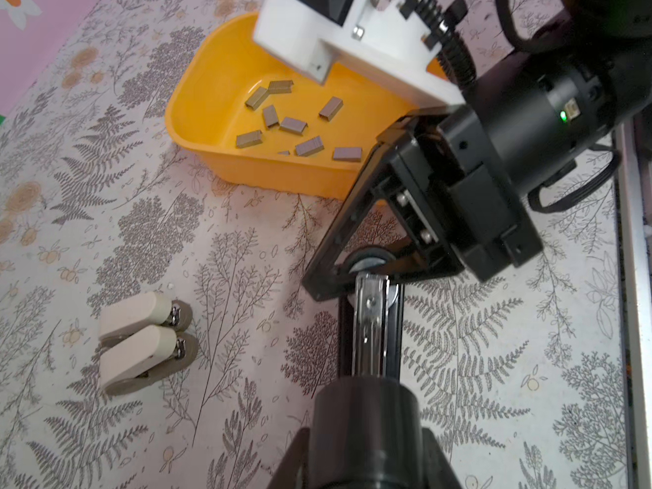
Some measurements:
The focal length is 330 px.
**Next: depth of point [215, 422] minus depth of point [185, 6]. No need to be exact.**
-26 centimeters

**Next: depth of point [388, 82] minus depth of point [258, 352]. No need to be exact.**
-13 centimeters

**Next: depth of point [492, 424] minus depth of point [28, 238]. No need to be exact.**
-18 centimeters

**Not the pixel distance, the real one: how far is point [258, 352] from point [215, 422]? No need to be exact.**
5 centimeters

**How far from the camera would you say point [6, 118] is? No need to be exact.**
49 centimeters

